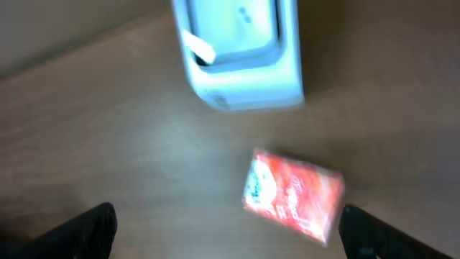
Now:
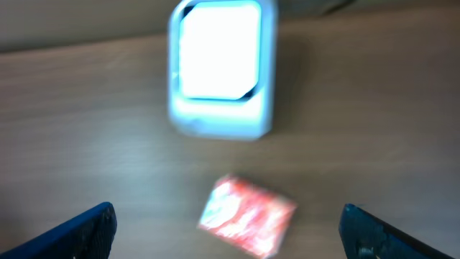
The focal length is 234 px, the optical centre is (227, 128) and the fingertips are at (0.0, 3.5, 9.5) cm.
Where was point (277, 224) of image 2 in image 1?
[327, 202]
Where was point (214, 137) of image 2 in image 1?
[248, 108]
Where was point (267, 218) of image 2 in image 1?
[313, 195]
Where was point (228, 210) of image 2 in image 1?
[269, 189]
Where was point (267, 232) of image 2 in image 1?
[319, 212]
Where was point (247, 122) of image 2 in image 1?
[280, 84]
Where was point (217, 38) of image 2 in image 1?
out of view
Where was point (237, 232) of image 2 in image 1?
[285, 213]
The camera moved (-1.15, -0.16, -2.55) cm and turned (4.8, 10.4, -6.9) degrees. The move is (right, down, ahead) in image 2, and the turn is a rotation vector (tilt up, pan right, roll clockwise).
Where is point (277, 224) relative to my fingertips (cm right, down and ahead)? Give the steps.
Match in image 1: (327, 202)
Lens distortion: small
Corrected for the turn = (327, 202) rotated by (-4.8, -10.4, 6.9) degrees = (272, 228)
Shift in x = 272 − 277 = -5 px, too small to triangulate
Depth ≈ 21.8 cm
Right of the camera = (x − centre x) × depth ÷ focal length = (277 − 227) × 21.8 ÷ 234 = 4.7 cm
Down from the camera = (y − centre y) × depth ÷ focal length = (224 − 128) × 21.8 ÷ 234 = 8.9 cm
From the fingertips = (right, down, depth) − fingertips = (4.7, 8.9, 21.8) − (0.0, 3.5, 9.5) = (4.7, 5.4, 12.3) cm
Between the fingers? no
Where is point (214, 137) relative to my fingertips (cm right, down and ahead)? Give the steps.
Match in image 1: (248, 108)
Lens distortion: small
Corrected for the turn = (248, 108) rotated by (-4.8, -10.4, 6.9) degrees = (207, 128)
Shift in y = 128 − 137 = -9 px, too small to triangulate
Depth ≈ 27.5 cm
Right of the camera = (x − centre x) × depth ÷ focal length = (214 − 227) × 27.5 ÷ 234 = -1.5 cm
Down from the camera = (y − centre y) × depth ÷ focal length = (137 − 128) × 27.5 ÷ 234 = 1.1 cm
From the fingertips = (right, down, depth) − fingertips = (-1.5, 1.1, 27.5) − (0.0, 3.5, 9.5) = (-1.5, -2.4, 18.0) cm
Between the fingers? no
